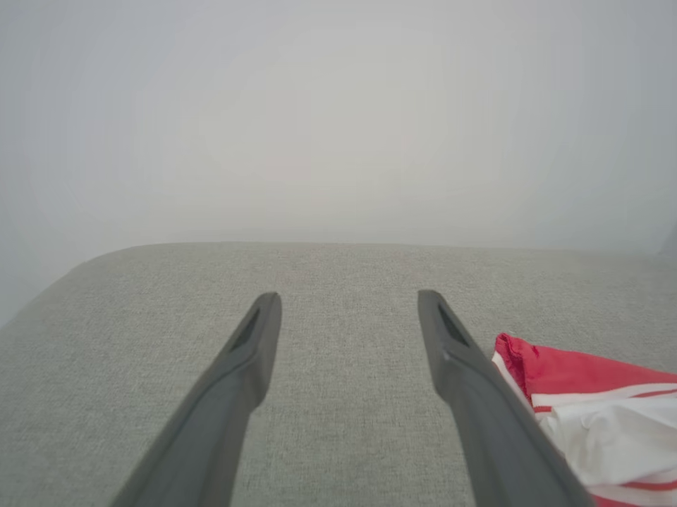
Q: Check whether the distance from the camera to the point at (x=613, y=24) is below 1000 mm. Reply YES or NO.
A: YES.
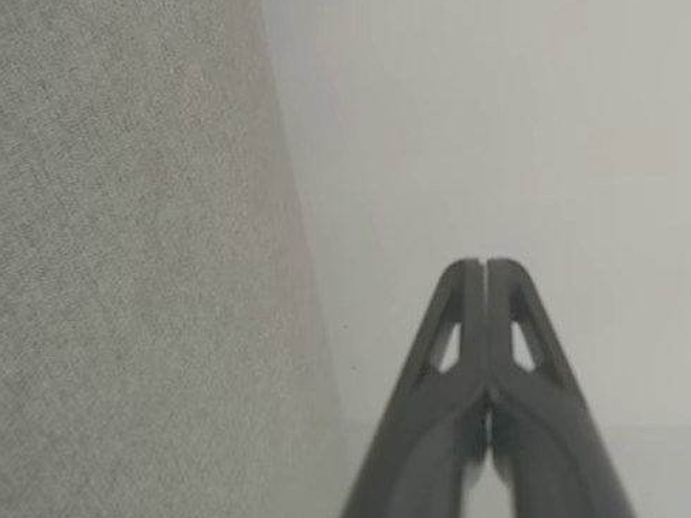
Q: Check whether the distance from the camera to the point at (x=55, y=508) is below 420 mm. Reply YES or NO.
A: YES.
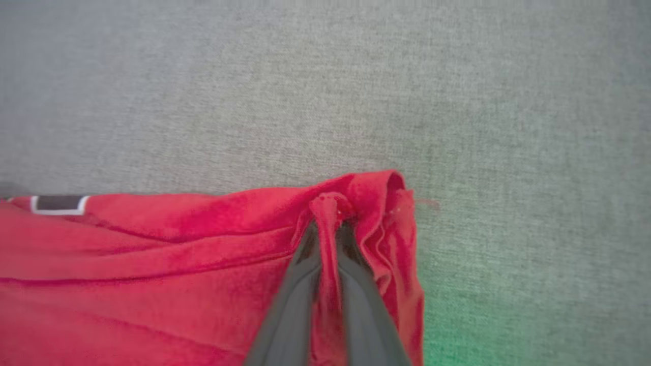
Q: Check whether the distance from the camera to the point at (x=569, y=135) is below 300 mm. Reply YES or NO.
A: YES.
